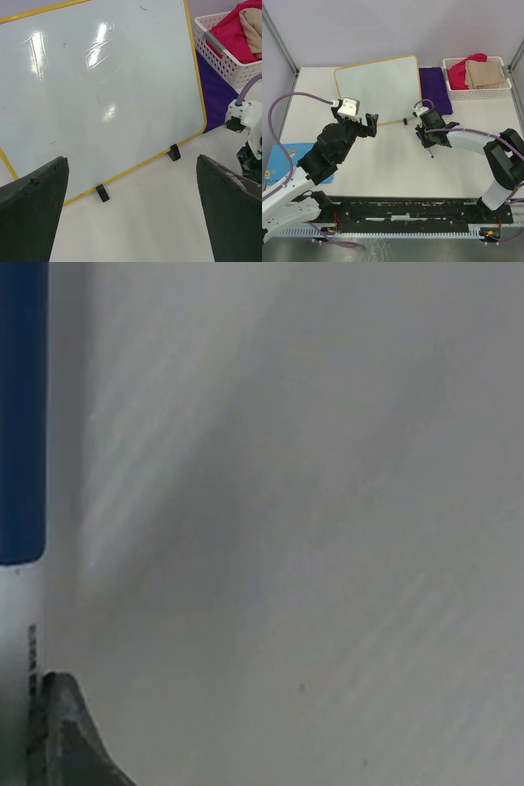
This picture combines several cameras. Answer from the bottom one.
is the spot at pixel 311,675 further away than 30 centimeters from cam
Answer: no
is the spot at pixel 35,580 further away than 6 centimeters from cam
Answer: yes
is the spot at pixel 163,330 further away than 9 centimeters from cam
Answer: yes
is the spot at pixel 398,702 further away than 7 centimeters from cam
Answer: yes
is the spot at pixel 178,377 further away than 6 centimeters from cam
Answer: yes
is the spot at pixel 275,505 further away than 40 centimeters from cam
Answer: no
